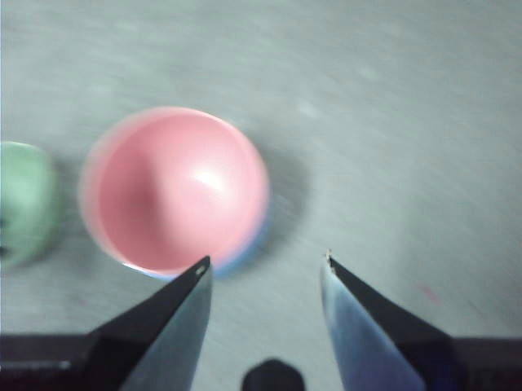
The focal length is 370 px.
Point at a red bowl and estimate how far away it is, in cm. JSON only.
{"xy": [174, 186], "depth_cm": 39.5}
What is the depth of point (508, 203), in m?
0.345
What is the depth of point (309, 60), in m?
0.498
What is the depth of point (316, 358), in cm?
31.6
